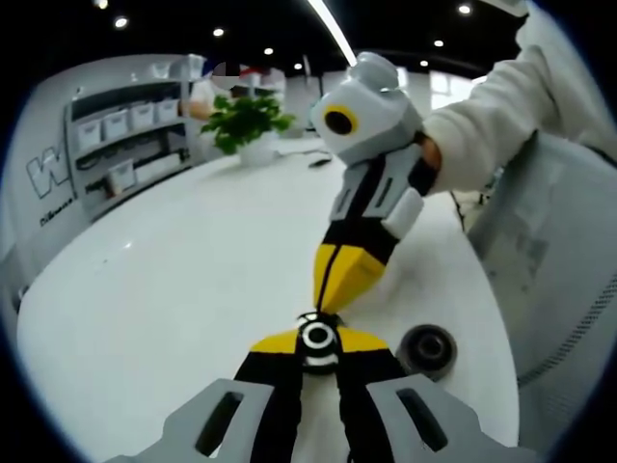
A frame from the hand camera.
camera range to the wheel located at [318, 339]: 0.119 m.
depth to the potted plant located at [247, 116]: 0.602 m.
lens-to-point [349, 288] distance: 0.124 m.
